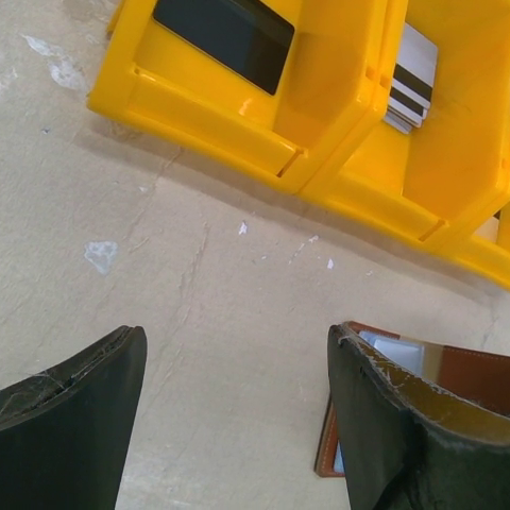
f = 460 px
> Fingertips to the wallet: how far?
It measures 26.0 cm.
